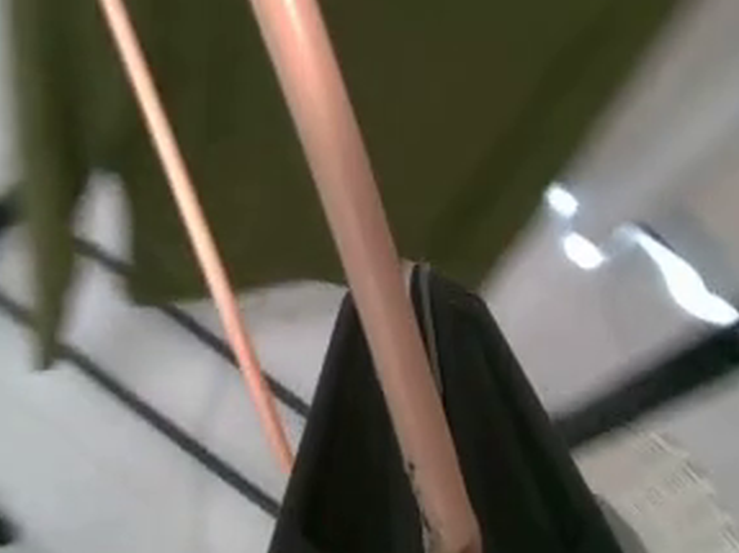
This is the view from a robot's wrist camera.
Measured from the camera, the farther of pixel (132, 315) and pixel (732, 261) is pixel (732, 261).
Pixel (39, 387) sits 113.1 centimeters from the camera.
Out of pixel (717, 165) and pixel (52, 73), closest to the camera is pixel (52, 73).
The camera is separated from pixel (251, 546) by 112.9 centimeters.
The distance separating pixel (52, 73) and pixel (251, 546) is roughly 81.9 centimeters.
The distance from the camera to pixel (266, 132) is 58.5 centimeters.
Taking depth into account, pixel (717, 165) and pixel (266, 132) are 94.1 centimeters apart.
